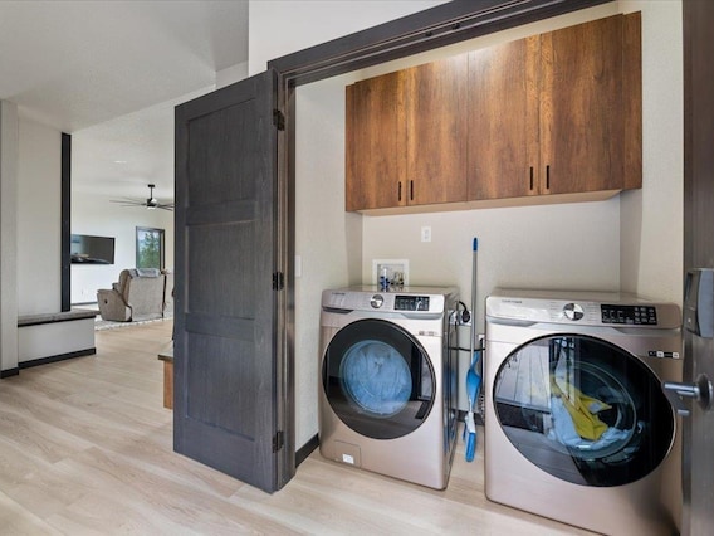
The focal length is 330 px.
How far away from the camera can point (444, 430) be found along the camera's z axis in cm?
170

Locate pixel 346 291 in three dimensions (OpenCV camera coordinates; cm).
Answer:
(-6, 13, 192)

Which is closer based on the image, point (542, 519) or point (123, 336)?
point (542, 519)

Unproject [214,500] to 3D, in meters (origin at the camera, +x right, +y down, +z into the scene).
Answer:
(-0.70, 1.13, 1.61)

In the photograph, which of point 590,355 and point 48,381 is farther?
point 48,381

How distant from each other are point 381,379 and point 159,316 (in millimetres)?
6483

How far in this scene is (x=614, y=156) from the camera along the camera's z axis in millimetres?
1712

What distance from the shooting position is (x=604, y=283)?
2046mm

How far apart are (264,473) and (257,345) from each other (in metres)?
0.64

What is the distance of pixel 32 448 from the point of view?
6.67 feet

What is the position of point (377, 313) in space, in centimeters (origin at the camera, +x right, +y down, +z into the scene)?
(11, 25, 179)

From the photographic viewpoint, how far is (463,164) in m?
2.03

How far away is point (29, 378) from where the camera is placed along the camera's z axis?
131 inches

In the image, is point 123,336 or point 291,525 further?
point 123,336

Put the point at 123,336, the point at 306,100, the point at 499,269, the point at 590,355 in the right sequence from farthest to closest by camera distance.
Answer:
the point at 123,336 > the point at 499,269 > the point at 306,100 > the point at 590,355

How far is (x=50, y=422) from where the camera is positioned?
238cm

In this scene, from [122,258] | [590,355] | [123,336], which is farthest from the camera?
[122,258]

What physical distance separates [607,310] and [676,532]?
872 millimetres

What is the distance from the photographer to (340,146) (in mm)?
2303

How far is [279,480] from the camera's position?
5.53ft

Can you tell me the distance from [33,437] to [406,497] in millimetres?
2452

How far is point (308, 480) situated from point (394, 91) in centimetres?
240

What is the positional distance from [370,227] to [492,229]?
90 cm
